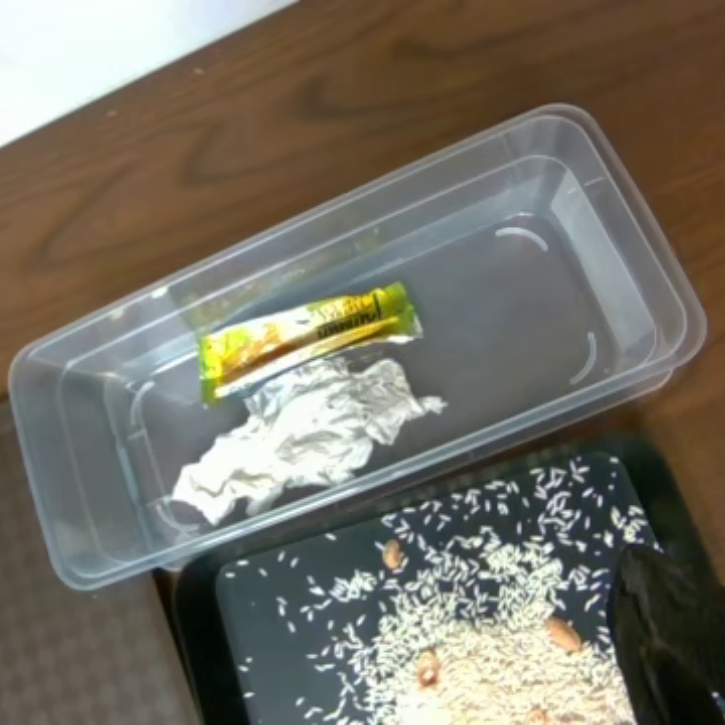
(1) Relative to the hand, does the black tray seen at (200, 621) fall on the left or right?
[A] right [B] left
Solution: B
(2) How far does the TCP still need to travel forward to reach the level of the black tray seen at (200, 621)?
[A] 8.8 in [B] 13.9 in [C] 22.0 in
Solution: A
